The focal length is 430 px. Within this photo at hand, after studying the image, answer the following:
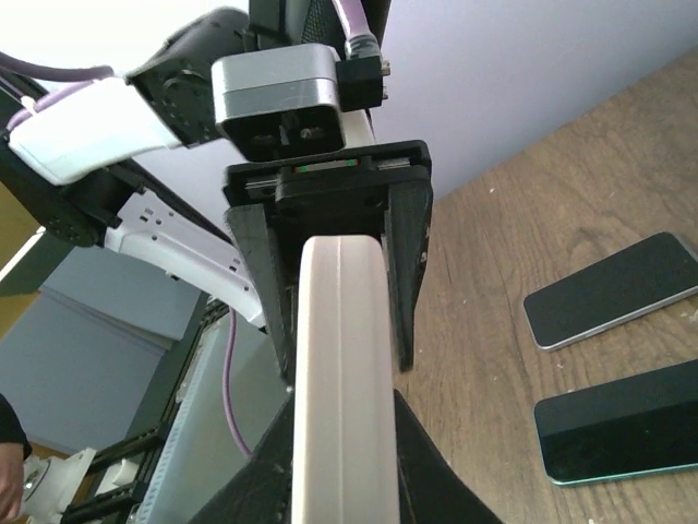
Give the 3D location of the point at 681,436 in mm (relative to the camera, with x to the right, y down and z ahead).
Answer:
(231, 120, 291)

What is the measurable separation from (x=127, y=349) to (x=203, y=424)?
2959 millimetres

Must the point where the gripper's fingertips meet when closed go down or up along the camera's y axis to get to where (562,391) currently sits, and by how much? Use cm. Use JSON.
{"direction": "down", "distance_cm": 7.9}

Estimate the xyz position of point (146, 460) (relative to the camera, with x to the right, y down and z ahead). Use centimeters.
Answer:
(-38.6, 38.2, 81.3)

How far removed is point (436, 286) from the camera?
1.861 ft

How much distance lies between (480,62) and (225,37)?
1.514ft

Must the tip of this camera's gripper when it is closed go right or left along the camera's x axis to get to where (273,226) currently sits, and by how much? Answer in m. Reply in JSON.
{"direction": "left", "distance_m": 0.035}

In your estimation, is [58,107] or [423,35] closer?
[58,107]

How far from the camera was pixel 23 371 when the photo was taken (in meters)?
2.846

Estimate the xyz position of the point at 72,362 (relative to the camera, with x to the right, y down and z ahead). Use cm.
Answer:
(-197.9, 72.8, 303.9)

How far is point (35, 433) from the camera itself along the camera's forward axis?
278.0 centimetres

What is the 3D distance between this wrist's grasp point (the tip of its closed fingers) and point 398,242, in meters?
0.097

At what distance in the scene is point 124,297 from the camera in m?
3.212

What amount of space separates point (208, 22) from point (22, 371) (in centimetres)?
343.9

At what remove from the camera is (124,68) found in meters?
0.646

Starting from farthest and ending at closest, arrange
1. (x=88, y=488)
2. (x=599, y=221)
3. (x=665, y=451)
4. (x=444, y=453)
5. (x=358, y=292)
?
(x=88, y=488) > (x=599, y=221) > (x=444, y=453) > (x=665, y=451) > (x=358, y=292)

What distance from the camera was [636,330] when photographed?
35.8 cm

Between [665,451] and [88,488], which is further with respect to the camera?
[88,488]

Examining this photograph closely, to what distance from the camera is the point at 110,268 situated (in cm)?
318.5

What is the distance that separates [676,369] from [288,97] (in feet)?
1.149

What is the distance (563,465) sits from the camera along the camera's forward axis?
32.8cm

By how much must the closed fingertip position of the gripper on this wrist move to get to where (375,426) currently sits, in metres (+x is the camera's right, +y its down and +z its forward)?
(0.002, -0.013, -0.041)

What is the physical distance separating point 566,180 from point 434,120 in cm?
23.4

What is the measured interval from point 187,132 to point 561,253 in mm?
391

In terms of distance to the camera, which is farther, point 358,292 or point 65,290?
point 65,290

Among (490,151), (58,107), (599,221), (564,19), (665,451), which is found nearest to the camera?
(665,451)

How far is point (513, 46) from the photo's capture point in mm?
590
